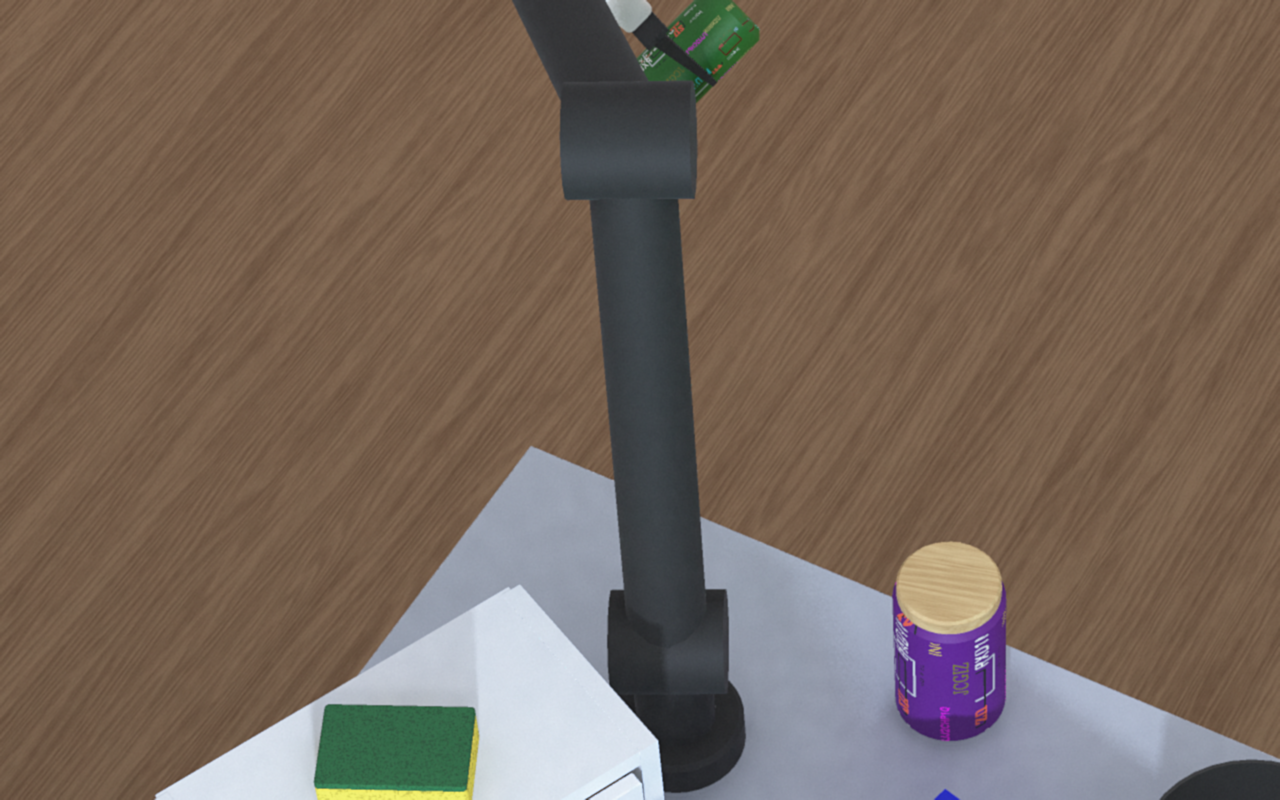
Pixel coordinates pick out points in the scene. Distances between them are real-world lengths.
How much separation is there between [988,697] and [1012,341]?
1.425m

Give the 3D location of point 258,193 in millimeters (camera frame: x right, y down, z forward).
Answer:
(-439, -238, 4760)

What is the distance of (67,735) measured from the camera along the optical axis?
428.3 centimetres

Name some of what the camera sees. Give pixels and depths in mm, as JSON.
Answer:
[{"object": "sponge", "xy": [397, 753], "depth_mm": 2904}]

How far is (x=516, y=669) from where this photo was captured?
9.803 feet

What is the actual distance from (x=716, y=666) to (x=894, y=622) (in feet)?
0.484

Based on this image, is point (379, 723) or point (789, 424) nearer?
point (379, 723)

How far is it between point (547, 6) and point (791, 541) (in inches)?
60.68

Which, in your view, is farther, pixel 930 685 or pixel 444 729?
pixel 930 685

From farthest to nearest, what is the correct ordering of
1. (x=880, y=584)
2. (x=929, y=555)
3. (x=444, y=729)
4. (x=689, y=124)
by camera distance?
(x=880, y=584), (x=929, y=555), (x=444, y=729), (x=689, y=124)

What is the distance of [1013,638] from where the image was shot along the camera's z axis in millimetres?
4284

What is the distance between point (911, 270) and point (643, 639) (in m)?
1.610

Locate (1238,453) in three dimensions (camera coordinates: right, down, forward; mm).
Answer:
(639, 57, 4421)

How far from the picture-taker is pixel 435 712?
2925 mm

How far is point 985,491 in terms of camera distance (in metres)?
4.411

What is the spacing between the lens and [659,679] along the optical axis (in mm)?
3080

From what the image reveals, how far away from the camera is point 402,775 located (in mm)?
2892

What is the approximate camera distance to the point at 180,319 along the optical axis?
15.233ft
